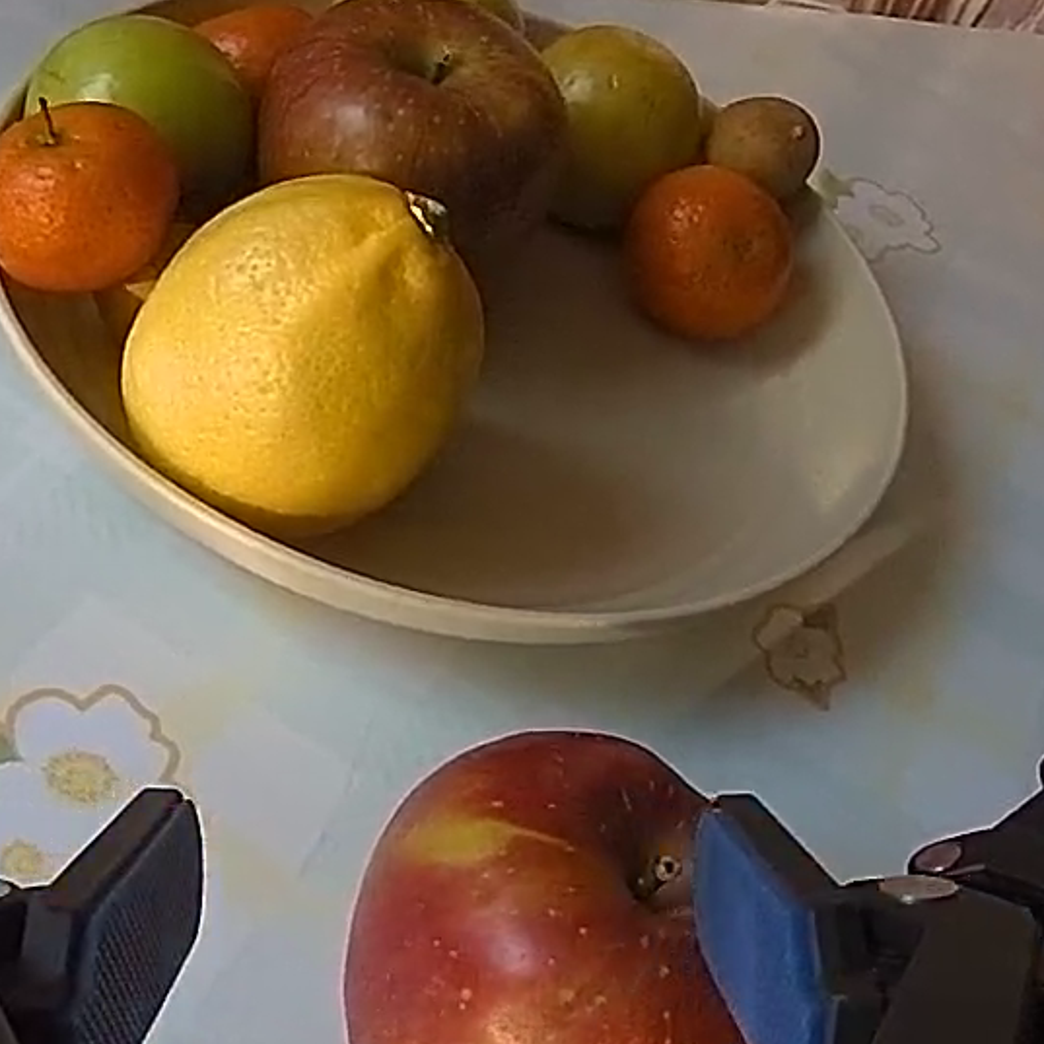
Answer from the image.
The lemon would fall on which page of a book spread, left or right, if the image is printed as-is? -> left
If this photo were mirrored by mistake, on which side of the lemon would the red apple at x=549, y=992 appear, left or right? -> left
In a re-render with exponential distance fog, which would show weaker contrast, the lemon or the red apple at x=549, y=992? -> the lemon
